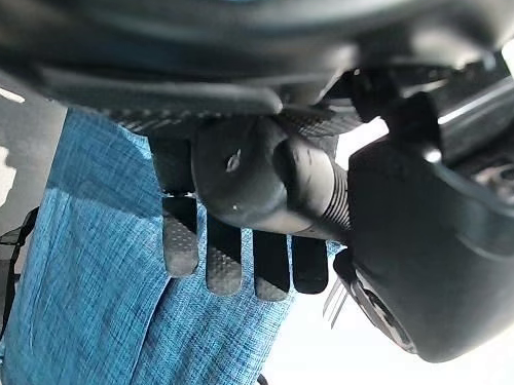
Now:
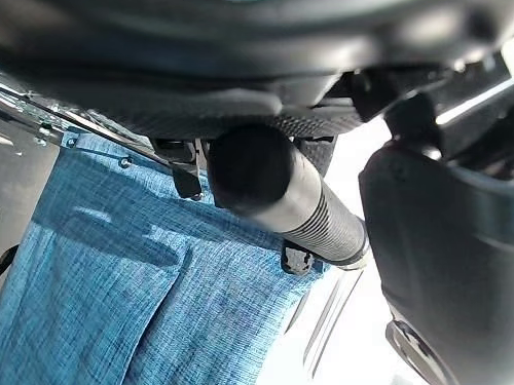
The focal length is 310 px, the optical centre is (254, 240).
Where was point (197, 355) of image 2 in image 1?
[211, 326]
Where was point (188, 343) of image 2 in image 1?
[202, 313]
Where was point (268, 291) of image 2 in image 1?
hidden
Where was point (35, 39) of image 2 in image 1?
on the gripper
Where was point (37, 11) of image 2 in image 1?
on the gripper
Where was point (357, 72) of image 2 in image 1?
on the gripper
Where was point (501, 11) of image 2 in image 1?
on the gripper
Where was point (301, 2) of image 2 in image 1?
on the gripper
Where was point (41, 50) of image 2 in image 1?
on the gripper
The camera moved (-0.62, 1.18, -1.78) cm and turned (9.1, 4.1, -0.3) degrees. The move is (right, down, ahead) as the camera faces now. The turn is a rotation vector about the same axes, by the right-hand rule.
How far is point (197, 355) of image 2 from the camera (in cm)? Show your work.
Same point in image 1: (211, 326)
Lens distortion: small
With the camera's turn undone = (211, 326) rotated by (-9.1, -4.1, 0.3) degrees = (184, 383)
Parallax in y = 383 - 355 = 28 px
Pixels from centre = 383 - 240 = 143 px
Depth = (focal length * move down - pixels from centre * move ahead) / parallax = (310 * 1.18 - 143 * (-1.78)) / 28 = (365.8 - (-254.54)) / 28 = 620.34 / 28 = 22.2 cm
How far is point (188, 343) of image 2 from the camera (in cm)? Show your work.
Same point in image 1: (202, 313)
Lens distortion: small
With the camera's turn undone = (202, 313) rotated by (-9.1, -4.1, 0.3) degrees = (175, 369)
Parallax in y = 369 - 343 = 26 px
Pixels from centre = 369 - 240 = 129 px
Depth = (focal length * move down - pixels from centre * move ahead) / parallax = (310 * 1.18 - 129 * (-1.78)) / 26 = (365.8 - (-229.62)) / 26 = 595.42 / 26 = 22.9 cm
